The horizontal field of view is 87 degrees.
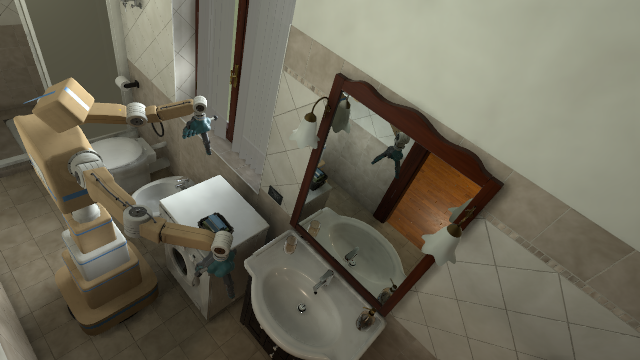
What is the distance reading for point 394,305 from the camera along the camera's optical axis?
1793mm

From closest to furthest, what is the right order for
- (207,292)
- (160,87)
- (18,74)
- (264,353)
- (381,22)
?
(381,22)
(207,292)
(264,353)
(160,87)
(18,74)

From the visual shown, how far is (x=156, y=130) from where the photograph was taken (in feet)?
10.574

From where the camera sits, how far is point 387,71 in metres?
1.338

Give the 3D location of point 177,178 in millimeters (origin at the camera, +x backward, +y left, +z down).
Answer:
(-2825, 1201, -13)

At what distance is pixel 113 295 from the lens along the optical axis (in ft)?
7.200

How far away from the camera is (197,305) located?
2455 millimetres

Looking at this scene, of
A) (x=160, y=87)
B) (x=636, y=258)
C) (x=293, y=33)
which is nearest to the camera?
(x=636, y=258)

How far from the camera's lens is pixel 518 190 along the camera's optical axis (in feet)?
3.841

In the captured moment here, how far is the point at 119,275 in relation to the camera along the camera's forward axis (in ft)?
6.916

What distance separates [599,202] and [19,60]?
4398mm

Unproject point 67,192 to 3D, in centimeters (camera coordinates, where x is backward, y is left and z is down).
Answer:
(-147.7, 111.3, 5.5)

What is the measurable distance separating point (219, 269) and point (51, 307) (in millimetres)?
1762

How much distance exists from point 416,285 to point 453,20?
1.200 meters

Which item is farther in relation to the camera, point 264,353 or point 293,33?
point 264,353

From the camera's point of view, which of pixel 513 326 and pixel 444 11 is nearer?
pixel 444 11

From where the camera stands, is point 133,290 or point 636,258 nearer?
point 636,258

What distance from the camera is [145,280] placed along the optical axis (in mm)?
2360

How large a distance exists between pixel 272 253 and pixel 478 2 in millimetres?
1649

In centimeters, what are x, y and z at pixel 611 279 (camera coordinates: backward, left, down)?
(-108.1, -94.0, 32.1)

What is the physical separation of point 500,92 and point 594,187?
40.1 cm

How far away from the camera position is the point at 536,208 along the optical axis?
1153mm

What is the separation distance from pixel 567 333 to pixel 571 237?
412 millimetres
